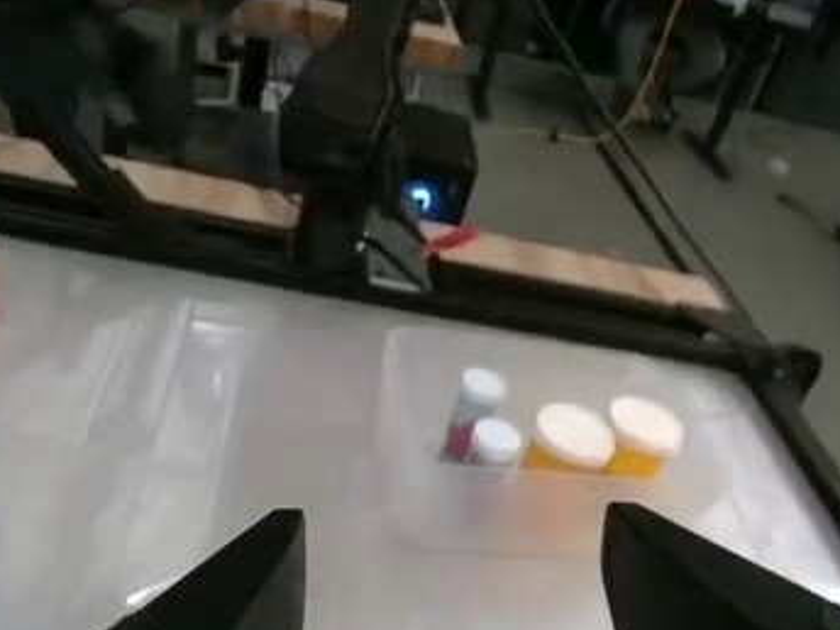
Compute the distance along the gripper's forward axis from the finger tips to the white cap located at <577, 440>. Around 29.5 cm
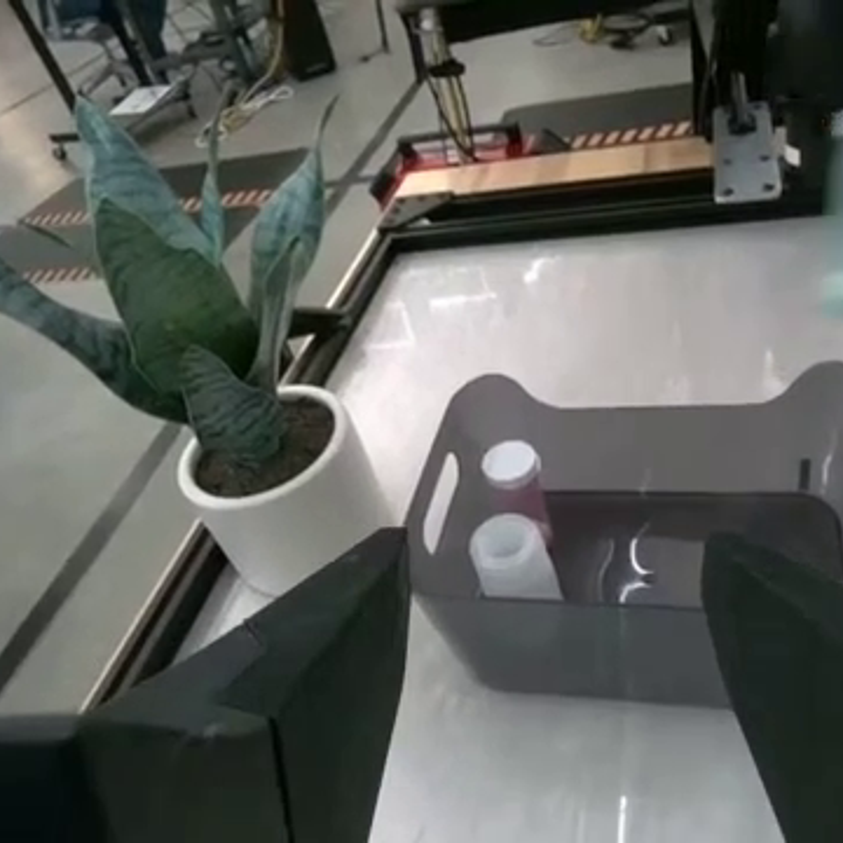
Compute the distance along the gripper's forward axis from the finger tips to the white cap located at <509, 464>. Around 23.6 cm
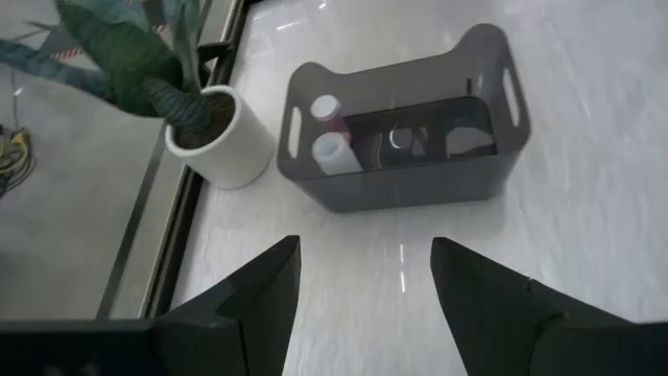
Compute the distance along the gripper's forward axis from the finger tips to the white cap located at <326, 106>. Around 23.3 cm
